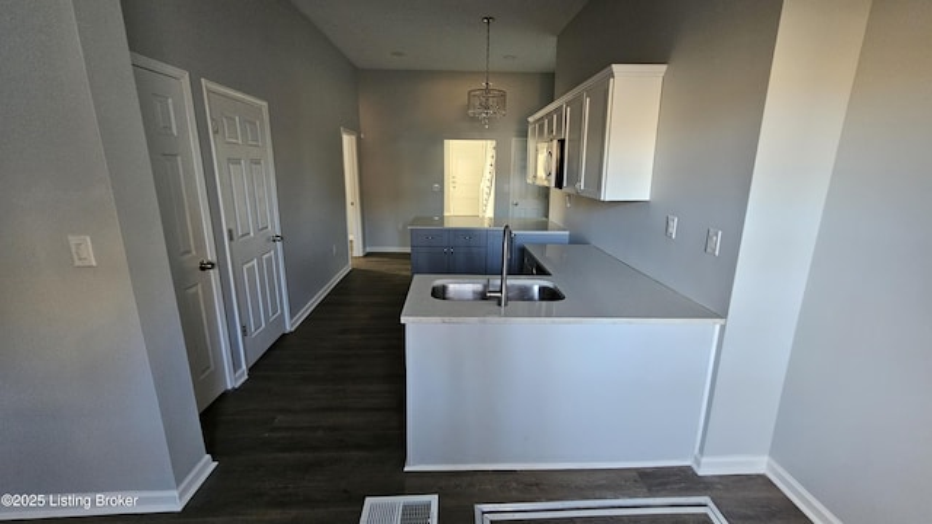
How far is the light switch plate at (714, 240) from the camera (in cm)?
183.3
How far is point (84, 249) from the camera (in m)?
1.43
